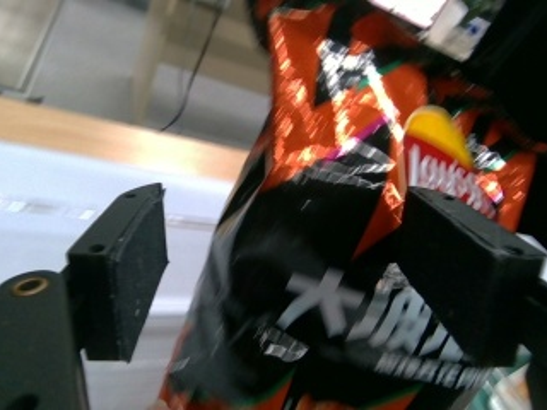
Query: Say which is nearer to the lens: the spot at pixel [50, 236] or the spot at [363, 257]. Reply in plain English.
Result: The closer one is the spot at [363, 257].
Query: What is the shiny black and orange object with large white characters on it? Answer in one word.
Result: Bag
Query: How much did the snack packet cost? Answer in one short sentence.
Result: I can't tell its price from the photo.
Query: Between the spot at pixel [99, 274] and the spot at [363, 257], how far is it? Reply in plain English.
Result: They're about 0.073 metres apart.
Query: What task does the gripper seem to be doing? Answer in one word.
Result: Grasping
